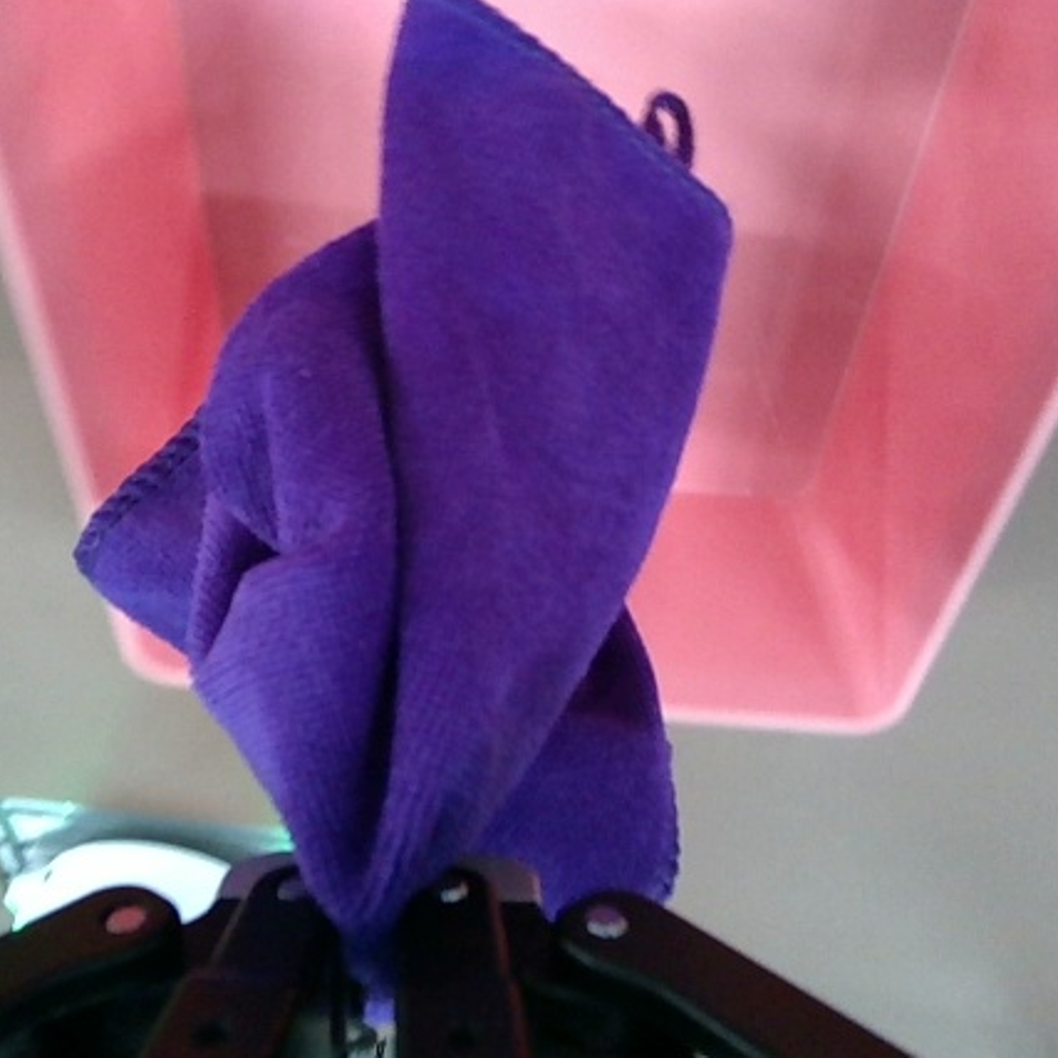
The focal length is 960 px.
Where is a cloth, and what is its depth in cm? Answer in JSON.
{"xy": [390, 538], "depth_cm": 13.6}
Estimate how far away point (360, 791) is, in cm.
12.5
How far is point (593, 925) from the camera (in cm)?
10.8
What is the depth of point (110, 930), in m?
0.106
